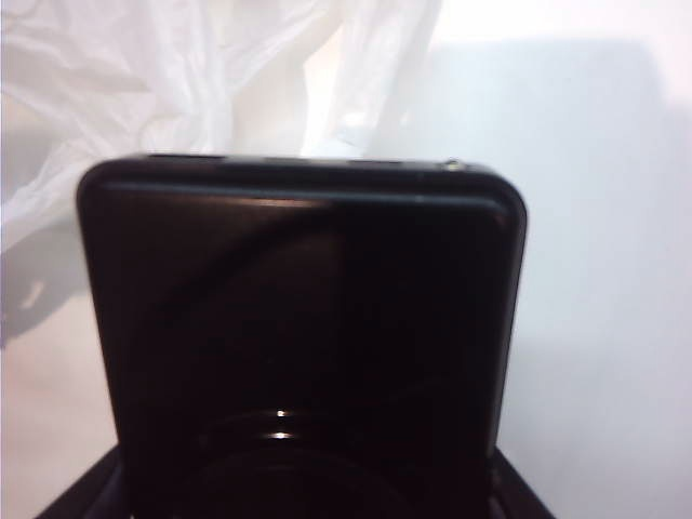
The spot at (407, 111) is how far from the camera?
Around 190mm
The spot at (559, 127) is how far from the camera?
Around 176mm
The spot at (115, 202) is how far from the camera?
Around 75mm
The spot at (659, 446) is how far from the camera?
Around 179mm
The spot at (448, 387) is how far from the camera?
Around 81mm
